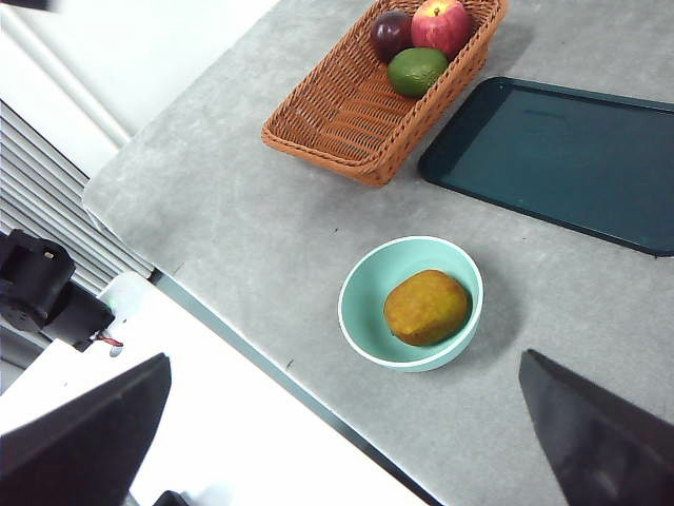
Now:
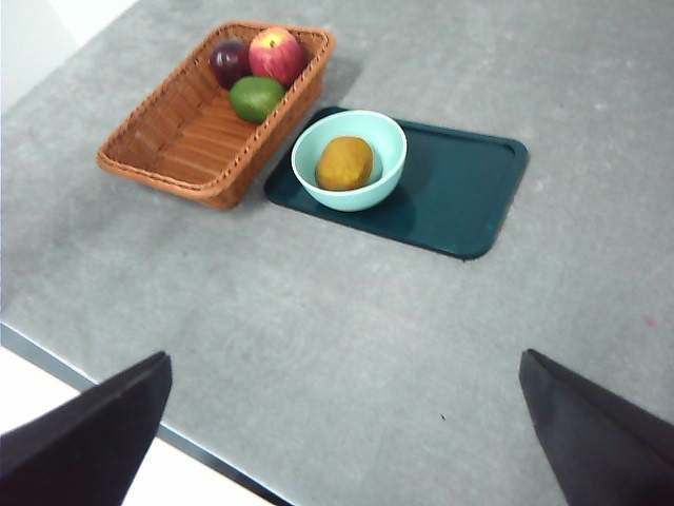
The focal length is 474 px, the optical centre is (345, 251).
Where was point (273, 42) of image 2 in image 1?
[438, 10]
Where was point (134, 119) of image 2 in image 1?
[296, 96]
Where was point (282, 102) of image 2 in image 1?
[445, 74]
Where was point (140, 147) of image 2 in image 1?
[300, 123]
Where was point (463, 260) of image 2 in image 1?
[656, 257]
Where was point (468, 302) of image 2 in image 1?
[658, 306]
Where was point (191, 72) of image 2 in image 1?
[351, 47]
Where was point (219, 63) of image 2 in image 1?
[380, 36]
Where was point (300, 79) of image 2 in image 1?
[466, 49]
